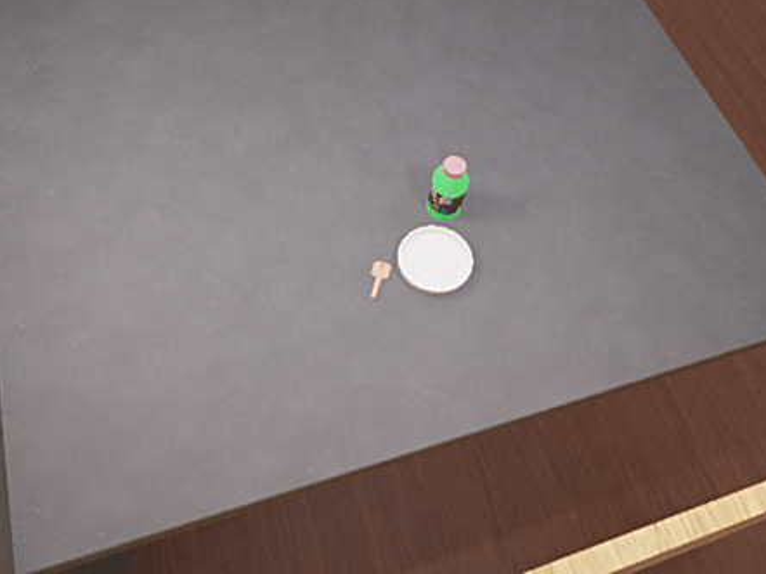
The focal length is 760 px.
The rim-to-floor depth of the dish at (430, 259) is 13 millimetres.
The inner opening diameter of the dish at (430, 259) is 98 millimetres.
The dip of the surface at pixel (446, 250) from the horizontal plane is 1 deg.
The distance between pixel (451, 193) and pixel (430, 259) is 96 millimetres.
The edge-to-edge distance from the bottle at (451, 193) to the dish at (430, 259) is 24 millimetres.
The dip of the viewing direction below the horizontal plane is 62 deg.
